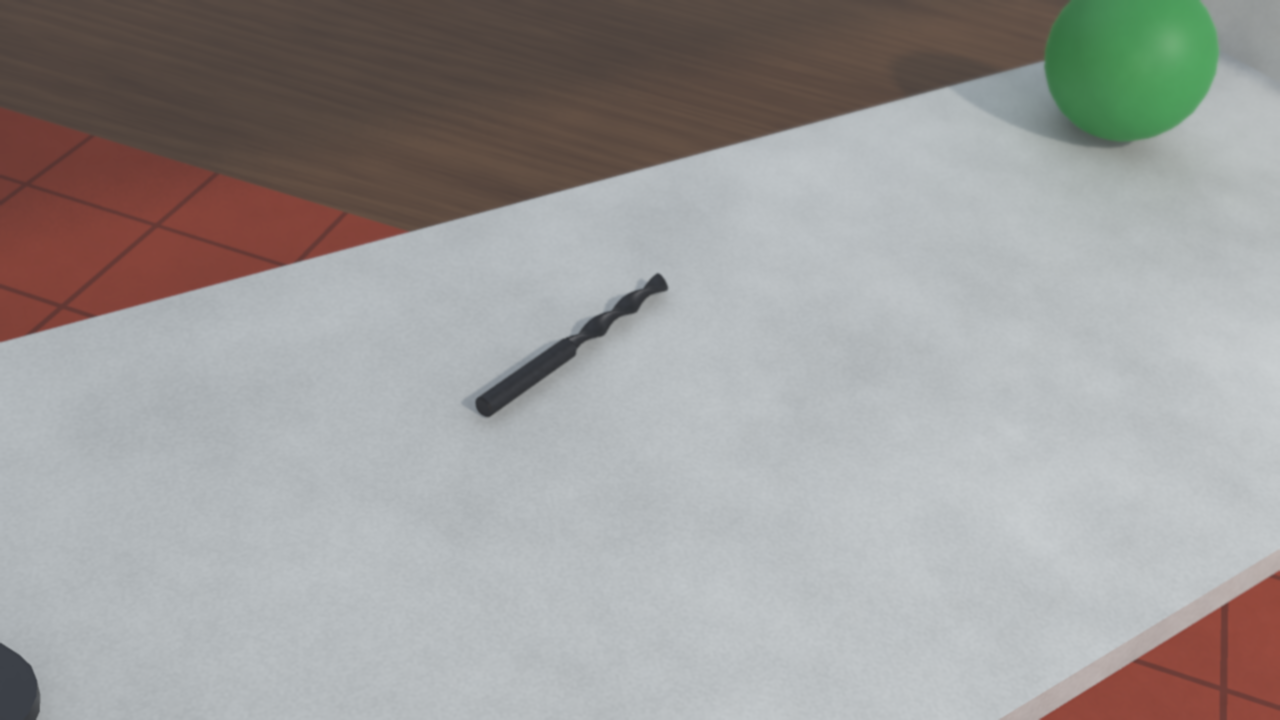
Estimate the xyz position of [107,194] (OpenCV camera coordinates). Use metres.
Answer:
(-0.119, -0.037, 0.322)

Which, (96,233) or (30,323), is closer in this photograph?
(30,323)

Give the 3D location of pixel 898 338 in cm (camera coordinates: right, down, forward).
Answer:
(5.4, -0.5, 30.1)

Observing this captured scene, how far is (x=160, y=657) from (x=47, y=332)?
0.273ft

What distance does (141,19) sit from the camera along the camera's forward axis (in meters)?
0.387

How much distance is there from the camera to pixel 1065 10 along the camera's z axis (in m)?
0.369

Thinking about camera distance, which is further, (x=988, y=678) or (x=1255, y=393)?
(x=1255, y=393)

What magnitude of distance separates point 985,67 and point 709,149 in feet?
0.353

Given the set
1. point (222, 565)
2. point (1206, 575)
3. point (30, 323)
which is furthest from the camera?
point (30, 323)

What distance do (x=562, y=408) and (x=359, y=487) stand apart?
0.140ft

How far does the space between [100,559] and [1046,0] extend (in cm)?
36.1

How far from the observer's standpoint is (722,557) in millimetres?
246

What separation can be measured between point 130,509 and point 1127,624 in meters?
0.169

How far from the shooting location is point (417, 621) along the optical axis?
227 mm

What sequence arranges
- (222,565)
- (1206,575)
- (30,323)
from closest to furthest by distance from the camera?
(222,565), (1206,575), (30,323)

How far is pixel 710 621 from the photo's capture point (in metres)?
0.235

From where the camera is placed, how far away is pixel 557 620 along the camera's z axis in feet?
0.757

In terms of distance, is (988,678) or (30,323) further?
(30,323)

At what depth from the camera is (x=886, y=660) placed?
0.233 metres

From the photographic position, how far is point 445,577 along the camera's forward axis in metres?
0.235

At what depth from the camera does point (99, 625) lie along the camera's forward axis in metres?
0.219

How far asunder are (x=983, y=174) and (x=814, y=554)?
0.482 feet

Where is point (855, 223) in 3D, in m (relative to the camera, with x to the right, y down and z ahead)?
(0.050, -0.032, 0.334)
